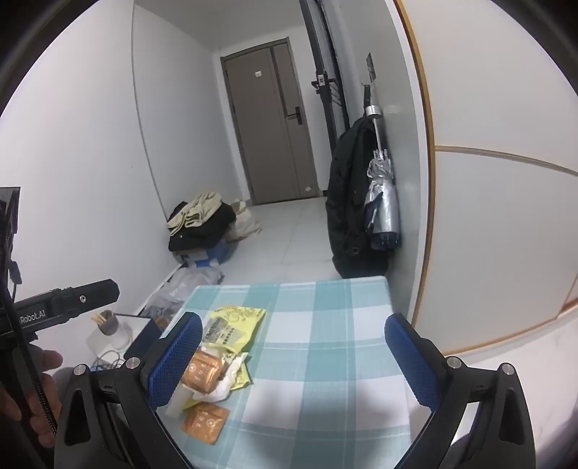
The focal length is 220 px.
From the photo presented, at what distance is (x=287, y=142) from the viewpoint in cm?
230.4

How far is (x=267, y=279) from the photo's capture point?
125.0 cm

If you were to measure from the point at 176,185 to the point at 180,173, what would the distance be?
11.3 centimetres

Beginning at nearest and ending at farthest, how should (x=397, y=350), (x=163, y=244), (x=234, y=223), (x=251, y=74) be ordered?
(x=397, y=350) < (x=163, y=244) < (x=234, y=223) < (x=251, y=74)

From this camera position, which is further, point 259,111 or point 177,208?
point 259,111

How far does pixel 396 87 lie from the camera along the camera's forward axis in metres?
0.282

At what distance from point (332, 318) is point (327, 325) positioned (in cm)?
1.7

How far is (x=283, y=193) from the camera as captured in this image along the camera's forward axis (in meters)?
2.623

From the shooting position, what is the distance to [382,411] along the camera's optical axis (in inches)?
7.88

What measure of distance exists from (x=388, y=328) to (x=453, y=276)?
0.385 m

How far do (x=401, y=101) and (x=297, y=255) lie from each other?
1.193 m

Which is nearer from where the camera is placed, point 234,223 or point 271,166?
point 234,223

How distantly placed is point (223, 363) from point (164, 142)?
1.622m

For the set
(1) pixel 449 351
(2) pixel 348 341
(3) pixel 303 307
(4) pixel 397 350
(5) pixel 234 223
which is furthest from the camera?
(5) pixel 234 223

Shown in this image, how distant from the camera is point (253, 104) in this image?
2121mm

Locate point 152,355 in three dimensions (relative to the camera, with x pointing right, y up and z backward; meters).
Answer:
(-0.055, -0.041, -0.067)

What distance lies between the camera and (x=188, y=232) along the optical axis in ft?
4.049

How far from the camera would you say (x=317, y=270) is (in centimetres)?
124.1

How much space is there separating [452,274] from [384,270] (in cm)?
21.5

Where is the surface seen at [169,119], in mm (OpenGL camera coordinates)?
(-956, 1007, -1298)

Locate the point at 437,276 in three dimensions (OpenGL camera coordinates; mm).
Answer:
(283, -51, -374)

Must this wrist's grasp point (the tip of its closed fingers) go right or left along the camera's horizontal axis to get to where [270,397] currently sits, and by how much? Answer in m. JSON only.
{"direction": "left", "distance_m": 0.033}

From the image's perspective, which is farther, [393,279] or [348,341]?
[393,279]

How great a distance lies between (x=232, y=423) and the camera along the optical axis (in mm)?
218

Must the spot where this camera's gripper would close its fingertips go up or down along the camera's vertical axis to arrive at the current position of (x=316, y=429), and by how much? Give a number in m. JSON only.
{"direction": "down", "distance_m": 0.177}

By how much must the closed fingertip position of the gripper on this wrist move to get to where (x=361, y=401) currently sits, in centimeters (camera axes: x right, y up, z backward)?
(8.3, -15.1, -9.1)

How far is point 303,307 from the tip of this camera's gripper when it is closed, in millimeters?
277
